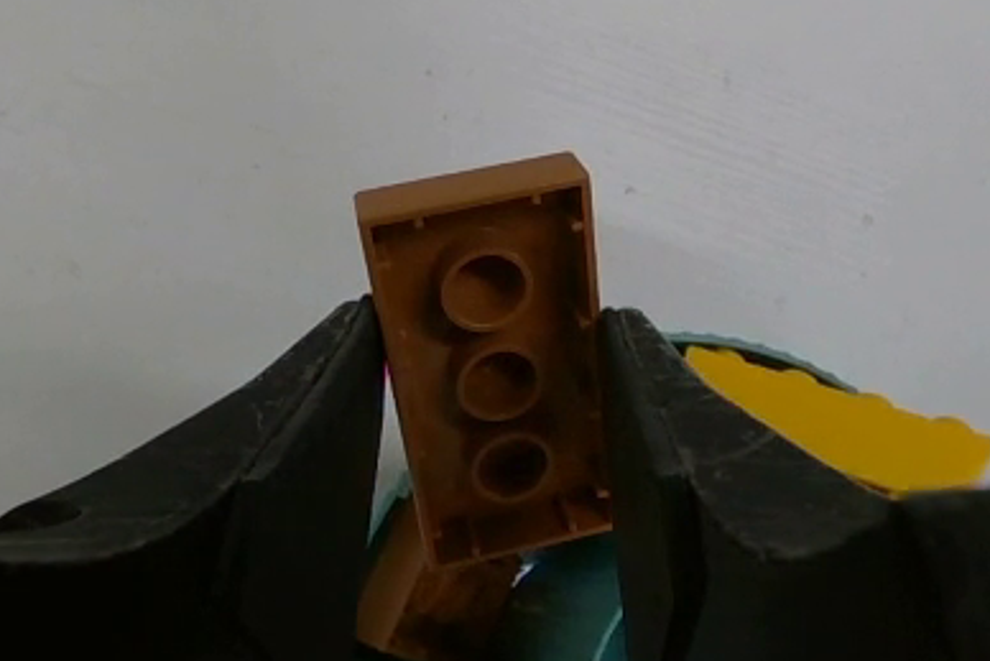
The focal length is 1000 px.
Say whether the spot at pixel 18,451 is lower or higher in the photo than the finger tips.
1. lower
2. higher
1.

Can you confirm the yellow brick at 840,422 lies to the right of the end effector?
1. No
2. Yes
2.

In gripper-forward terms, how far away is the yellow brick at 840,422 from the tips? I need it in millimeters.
11 mm

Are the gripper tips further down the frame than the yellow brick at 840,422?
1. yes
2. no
2.

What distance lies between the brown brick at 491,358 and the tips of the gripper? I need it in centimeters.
0.6 cm

